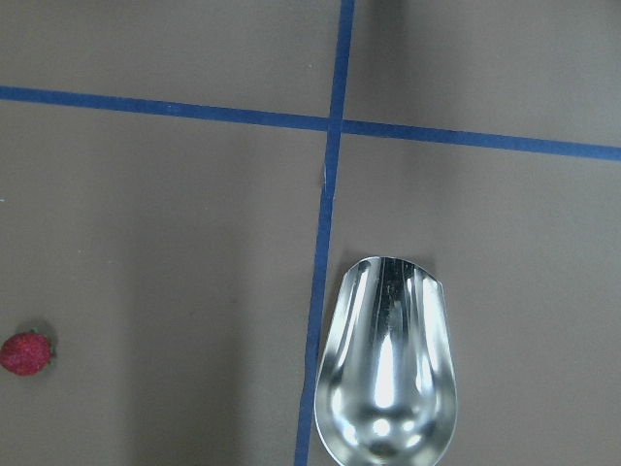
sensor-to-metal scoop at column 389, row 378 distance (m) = 0.322
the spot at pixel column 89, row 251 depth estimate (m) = 0.334
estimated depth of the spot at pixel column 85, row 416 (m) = 0.340
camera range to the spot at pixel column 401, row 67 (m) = 0.332
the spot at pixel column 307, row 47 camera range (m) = 0.330
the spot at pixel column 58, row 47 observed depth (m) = 0.328
